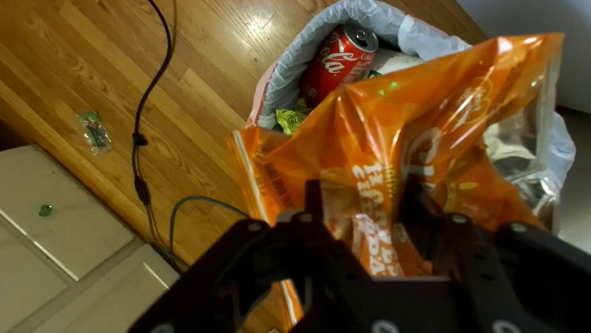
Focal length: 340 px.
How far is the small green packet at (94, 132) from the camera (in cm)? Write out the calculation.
Physical size ≈ 13.7 cm
Edges: (86, 113), (103, 152)
Apparent size = sqrt((103 - 86)^2 + (152 - 113)^2) = 43 px
Distance from the camera = focal length * physical size / apparent size = 340 * 13.7 / 43 = 108.3 cm
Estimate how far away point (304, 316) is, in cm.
8.4
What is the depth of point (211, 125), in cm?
102.9
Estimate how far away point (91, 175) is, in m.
1.188
